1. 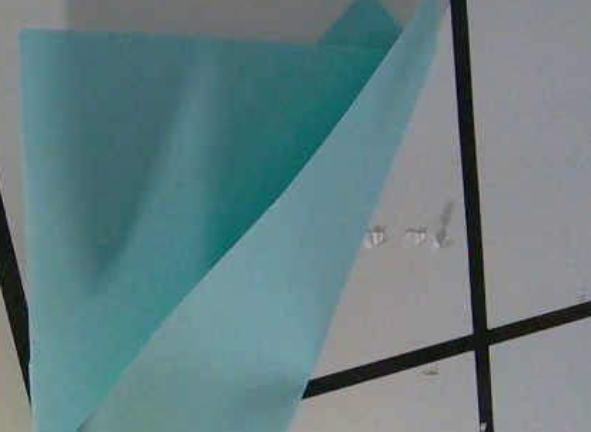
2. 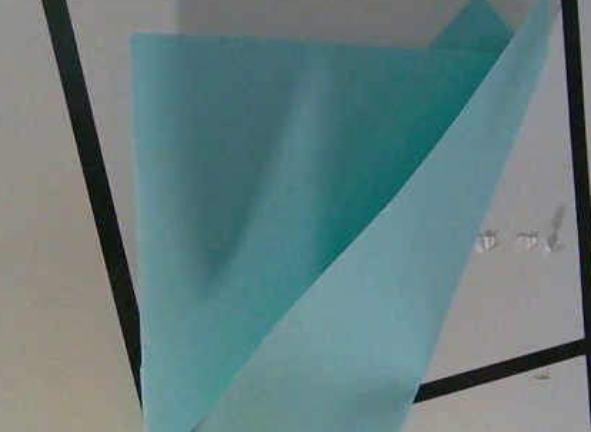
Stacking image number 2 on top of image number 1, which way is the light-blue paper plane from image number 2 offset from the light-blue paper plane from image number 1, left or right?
right
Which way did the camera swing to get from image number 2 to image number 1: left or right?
right
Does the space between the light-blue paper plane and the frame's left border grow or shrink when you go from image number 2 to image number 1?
shrink
